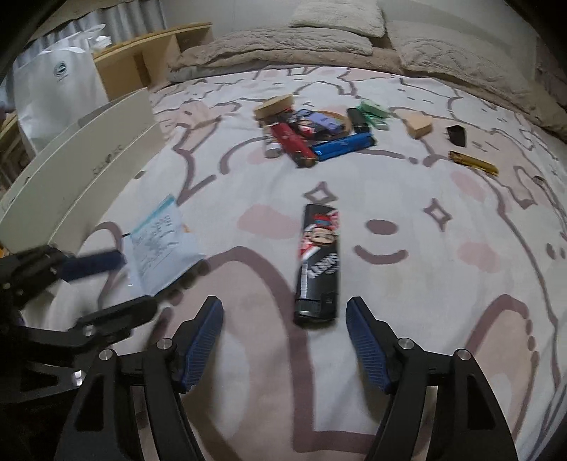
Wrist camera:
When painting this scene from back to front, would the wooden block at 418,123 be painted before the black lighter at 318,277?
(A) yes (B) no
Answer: A
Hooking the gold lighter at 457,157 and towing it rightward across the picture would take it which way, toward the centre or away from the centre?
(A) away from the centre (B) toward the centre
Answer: A
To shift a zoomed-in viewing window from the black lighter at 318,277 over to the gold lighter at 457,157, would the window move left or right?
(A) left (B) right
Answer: B
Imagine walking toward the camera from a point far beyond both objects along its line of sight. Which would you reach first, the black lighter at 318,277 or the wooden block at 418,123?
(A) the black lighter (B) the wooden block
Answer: B
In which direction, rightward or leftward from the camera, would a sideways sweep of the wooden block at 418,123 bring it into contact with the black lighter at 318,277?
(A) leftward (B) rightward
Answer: A
